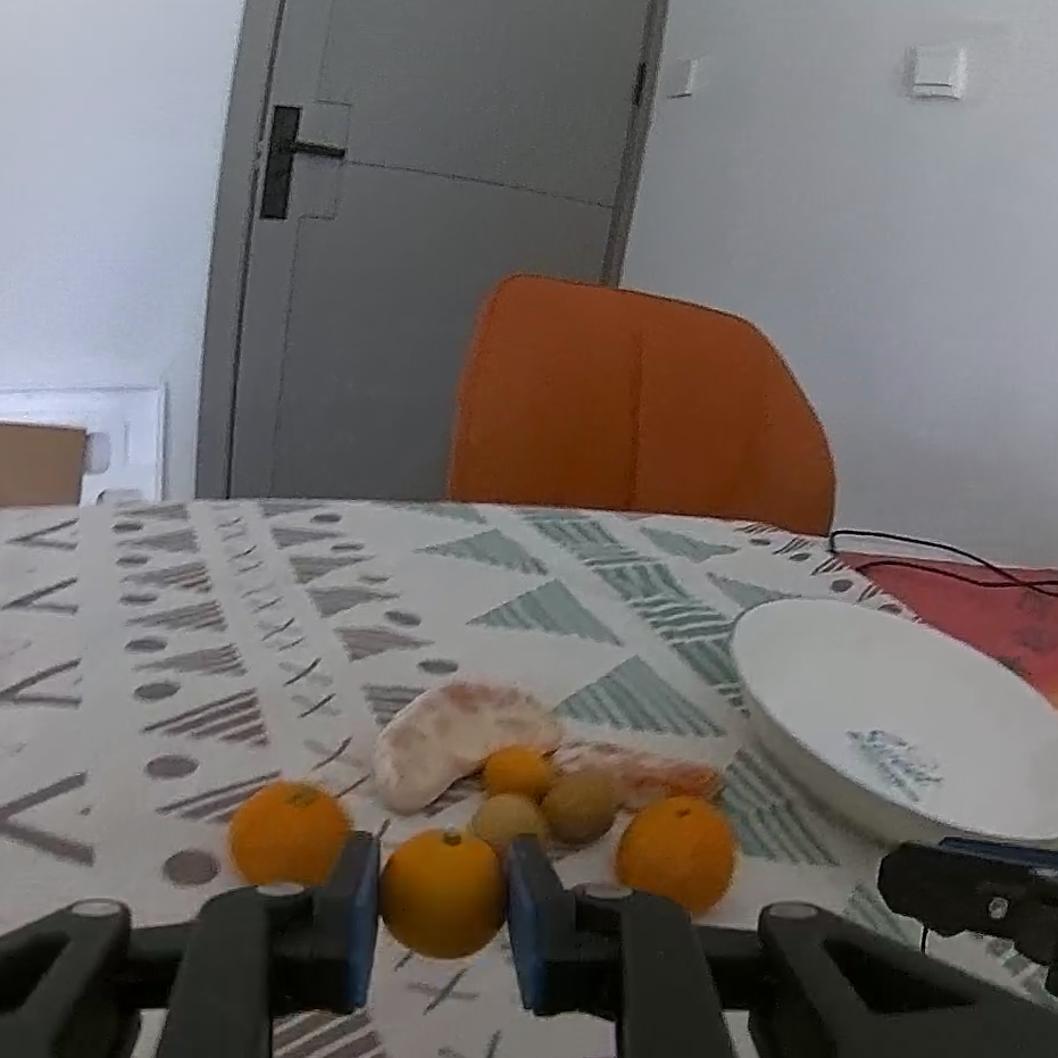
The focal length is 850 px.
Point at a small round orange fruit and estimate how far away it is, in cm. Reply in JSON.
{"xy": [440, 886], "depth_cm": 13.1}
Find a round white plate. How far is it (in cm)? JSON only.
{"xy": [919, 738], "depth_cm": 38.7}
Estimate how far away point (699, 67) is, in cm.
137.1
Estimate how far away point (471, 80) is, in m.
1.429
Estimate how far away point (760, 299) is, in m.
1.322
